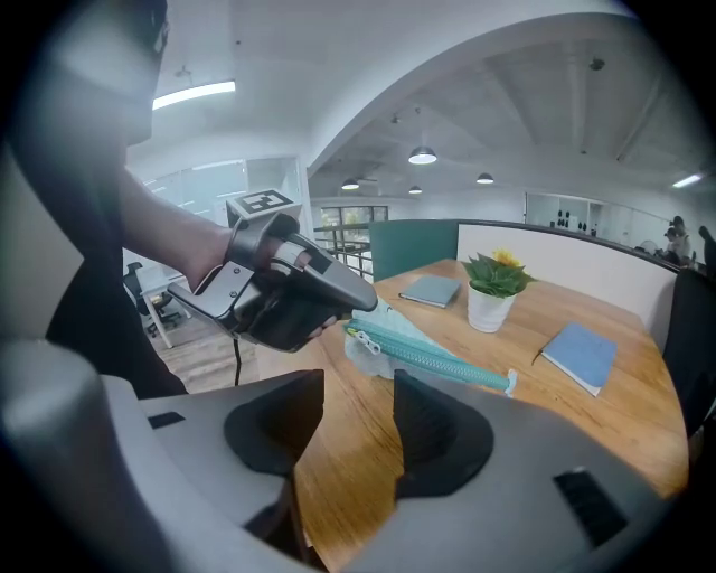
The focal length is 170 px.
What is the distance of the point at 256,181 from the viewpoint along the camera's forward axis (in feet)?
8.907

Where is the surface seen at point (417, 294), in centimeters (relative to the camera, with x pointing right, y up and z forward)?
(17.8, -2.4, 51.1)

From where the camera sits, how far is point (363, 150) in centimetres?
350.6

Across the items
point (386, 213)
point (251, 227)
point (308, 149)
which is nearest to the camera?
point (251, 227)

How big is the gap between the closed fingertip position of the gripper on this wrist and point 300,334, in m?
0.075

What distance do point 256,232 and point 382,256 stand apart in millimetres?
1218

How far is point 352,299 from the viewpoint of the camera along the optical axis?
5.97 inches

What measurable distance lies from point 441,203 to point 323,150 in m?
4.293

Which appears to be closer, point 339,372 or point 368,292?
point 368,292

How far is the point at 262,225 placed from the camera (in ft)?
0.435

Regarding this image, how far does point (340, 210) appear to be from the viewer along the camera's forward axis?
15.710 ft

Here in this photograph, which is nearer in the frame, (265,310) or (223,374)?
(265,310)

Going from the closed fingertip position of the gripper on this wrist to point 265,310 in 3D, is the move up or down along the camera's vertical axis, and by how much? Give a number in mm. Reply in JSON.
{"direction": "up", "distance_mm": 30}

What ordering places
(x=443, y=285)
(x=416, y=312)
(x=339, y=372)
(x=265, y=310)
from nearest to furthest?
(x=265, y=310) < (x=339, y=372) < (x=416, y=312) < (x=443, y=285)

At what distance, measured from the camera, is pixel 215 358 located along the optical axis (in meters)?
1.274

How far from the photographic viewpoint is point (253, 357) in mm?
1323

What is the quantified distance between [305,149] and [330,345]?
11.325 feet

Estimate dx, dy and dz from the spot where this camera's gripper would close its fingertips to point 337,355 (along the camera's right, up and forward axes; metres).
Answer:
(-0.040, -0.083, 0.215)

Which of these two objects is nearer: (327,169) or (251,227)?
(251,227)

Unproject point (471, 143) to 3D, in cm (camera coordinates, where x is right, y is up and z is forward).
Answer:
(262.2, 339.5, 285.3)

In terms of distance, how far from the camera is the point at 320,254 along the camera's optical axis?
153 mm

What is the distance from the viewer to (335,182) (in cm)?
441.8

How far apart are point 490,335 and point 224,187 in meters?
3.511

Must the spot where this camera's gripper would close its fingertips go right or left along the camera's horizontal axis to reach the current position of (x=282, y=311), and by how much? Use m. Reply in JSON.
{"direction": "left", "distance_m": 0.071}

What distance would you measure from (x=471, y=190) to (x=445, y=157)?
4.447 ft

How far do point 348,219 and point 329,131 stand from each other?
3.200 meters

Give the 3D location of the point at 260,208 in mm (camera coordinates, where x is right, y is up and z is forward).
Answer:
(-98, 77, 143)
